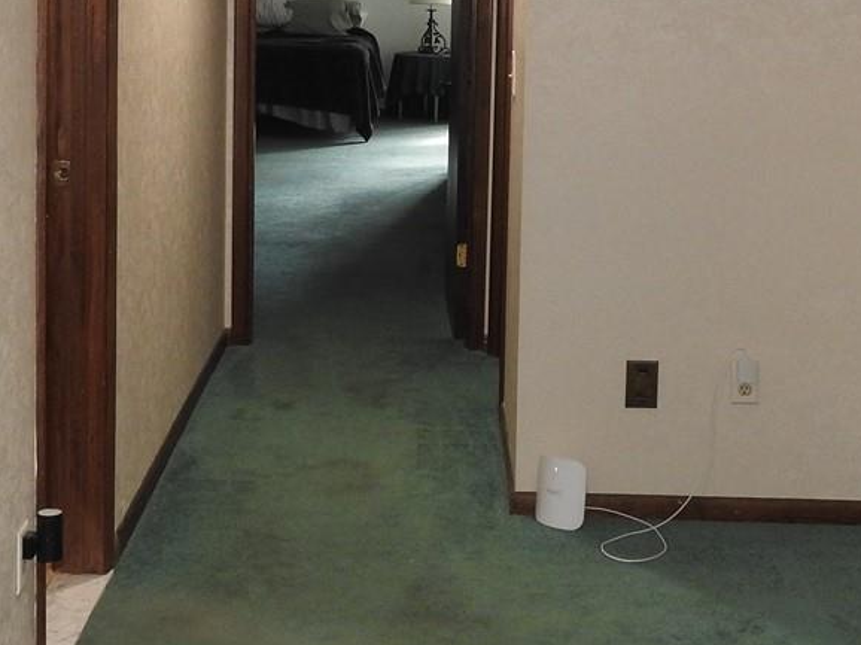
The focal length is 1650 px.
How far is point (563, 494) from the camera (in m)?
4.236
